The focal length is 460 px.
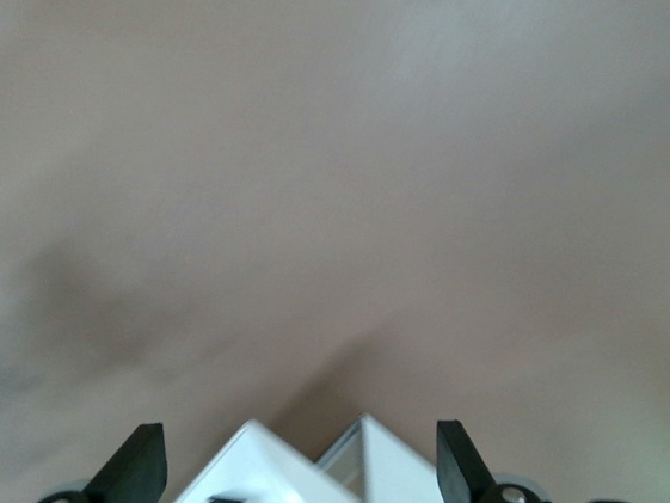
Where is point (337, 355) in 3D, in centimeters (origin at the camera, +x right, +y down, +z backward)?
(0.3, 11.9, -52.8)

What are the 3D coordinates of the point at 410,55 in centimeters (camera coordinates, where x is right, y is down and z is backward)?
(7.5, -19.6, -46.5)

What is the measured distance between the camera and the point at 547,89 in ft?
1.531

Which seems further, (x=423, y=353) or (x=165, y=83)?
(x=423, y=353)

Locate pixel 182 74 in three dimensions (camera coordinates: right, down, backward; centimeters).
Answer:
(-15.7, -18.1, -47.5)

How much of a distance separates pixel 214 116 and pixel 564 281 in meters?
0.414

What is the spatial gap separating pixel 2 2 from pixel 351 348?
0.509 metres

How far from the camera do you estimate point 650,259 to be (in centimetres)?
49.6

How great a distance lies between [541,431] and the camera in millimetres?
538

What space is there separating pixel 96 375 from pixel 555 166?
1.861 ft

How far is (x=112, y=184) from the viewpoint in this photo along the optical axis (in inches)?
19.59

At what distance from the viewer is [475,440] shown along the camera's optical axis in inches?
21.28

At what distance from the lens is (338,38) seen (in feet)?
1.524

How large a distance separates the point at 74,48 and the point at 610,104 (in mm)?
549

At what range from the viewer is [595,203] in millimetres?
486

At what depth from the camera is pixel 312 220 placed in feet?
1.639

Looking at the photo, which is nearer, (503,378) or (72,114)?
(72,114)

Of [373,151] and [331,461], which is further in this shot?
[331,461]

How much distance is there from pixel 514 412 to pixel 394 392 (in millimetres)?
142

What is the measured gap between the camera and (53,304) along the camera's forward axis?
524 millimetres

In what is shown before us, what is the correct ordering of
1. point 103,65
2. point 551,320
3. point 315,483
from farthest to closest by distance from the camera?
point 551,320
point 103,65
point 315,483

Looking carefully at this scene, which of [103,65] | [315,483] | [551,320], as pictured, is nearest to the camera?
[315,483]

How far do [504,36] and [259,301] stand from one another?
373 millimetres
